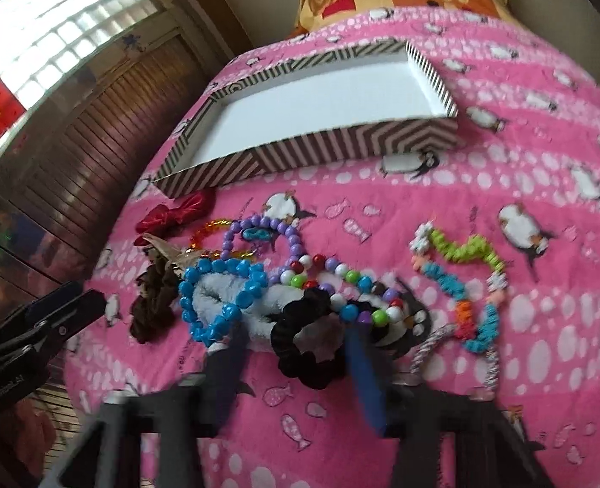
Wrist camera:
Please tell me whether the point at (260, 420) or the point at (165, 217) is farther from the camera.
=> The point at (165, 217)
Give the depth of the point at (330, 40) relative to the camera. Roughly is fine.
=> 39 cm
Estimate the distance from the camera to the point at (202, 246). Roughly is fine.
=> 24 cm
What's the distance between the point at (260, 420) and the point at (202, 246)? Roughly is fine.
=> 16 cm
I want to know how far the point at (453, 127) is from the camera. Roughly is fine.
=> 17 cm
